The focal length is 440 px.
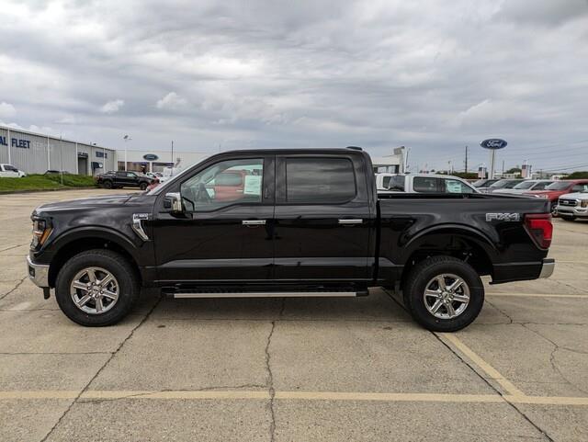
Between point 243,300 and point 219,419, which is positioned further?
point 243,300

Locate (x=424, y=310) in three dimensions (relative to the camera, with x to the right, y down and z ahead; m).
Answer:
(1.38, 0.95, 4.66)

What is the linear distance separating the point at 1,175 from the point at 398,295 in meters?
40.3

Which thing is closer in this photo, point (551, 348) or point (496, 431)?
point (496, 431)

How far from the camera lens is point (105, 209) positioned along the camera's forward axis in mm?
4551

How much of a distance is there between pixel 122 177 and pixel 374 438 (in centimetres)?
4029

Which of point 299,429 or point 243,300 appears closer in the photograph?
point 299,429

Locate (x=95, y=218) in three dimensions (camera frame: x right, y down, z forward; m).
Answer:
(-2.05, -0.03, 4.52)

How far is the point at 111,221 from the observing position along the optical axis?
4.52 m

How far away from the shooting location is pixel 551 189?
2027cm

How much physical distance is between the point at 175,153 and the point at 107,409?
79020 mm

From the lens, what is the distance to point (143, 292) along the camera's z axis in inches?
241

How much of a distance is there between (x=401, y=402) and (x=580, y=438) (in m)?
1.13

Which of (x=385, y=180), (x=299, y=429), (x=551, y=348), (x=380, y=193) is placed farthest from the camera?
(x=385, y=180)

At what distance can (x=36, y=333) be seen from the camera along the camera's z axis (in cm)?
453

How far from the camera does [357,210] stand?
15.1ft

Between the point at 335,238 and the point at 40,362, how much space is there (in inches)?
117

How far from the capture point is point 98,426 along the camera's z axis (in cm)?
290

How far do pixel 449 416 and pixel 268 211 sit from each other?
249 cm

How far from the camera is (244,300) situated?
19.0ft

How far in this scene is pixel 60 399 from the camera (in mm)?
3242

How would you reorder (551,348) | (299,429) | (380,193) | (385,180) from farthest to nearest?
(385,180), (380,193), (551,348), (299,429)

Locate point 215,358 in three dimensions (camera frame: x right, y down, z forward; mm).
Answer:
(-710, 1245, 3965)
